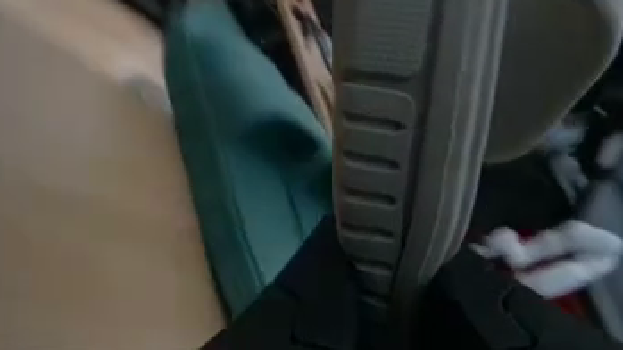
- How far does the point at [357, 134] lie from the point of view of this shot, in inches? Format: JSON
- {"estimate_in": 3.1}
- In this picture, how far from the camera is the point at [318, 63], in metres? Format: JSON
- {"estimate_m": 2.486}
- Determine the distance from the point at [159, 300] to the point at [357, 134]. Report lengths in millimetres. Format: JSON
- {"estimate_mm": 229}
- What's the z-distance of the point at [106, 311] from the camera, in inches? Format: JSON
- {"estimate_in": 9.7}
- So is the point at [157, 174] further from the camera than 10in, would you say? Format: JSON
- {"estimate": true}
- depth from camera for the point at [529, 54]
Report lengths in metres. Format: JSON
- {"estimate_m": 0.091}
